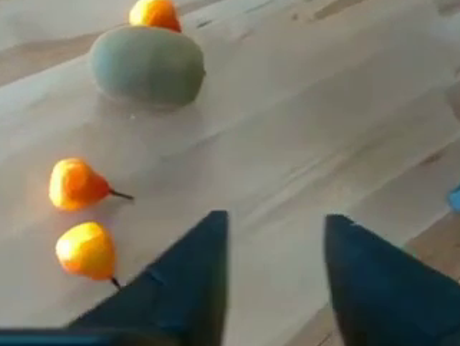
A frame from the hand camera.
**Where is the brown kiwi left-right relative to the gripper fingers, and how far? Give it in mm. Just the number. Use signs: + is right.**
-61

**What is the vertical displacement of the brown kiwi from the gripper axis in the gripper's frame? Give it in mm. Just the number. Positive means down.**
-12

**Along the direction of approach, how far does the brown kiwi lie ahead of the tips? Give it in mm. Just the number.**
178

